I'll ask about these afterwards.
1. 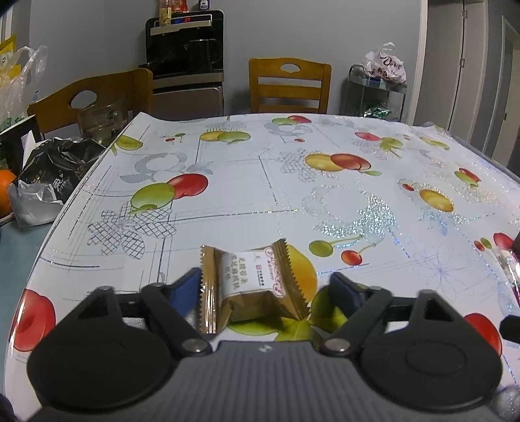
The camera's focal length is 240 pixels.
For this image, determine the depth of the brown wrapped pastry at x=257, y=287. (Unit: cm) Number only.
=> 12.7
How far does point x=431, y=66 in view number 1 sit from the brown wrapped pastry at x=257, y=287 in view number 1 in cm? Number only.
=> 282.2
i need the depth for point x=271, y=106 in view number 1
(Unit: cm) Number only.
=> 115.0
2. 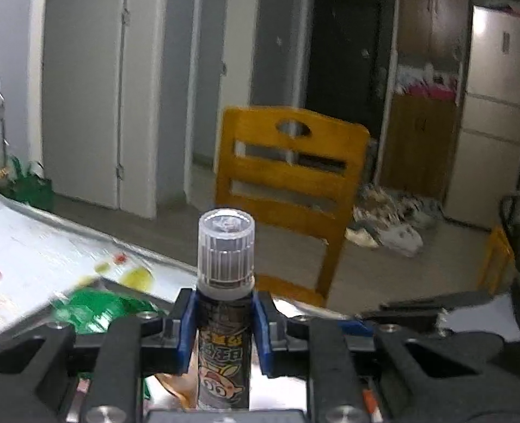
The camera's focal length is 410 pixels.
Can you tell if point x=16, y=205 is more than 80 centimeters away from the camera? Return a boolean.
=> False
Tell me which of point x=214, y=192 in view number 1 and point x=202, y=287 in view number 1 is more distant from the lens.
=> point x=214, y=192 in view number 1
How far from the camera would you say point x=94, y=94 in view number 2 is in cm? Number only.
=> 241.9
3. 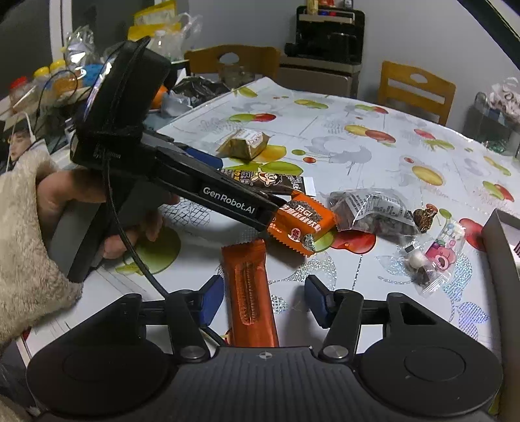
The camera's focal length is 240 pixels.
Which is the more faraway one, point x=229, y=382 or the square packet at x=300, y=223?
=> square packet at x=300, y=223
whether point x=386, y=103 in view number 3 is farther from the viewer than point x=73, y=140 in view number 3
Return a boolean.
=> True
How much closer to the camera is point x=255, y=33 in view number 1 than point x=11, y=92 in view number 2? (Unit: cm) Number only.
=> 44.7
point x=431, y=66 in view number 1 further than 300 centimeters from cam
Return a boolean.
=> False
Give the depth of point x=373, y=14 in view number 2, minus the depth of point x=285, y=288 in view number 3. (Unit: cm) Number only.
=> 342.3
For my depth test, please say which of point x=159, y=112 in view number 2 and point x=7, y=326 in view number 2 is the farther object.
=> point x=159, y=112 in view number 2
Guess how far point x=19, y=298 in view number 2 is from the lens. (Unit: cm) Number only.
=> 39.6
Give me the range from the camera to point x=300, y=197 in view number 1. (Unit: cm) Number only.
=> 25.1
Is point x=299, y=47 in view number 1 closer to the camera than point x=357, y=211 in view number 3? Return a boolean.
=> False
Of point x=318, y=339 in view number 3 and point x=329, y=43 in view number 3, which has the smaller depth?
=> point x=318, y=339 in view number 3
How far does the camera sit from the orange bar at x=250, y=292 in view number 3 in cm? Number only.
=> 13.8
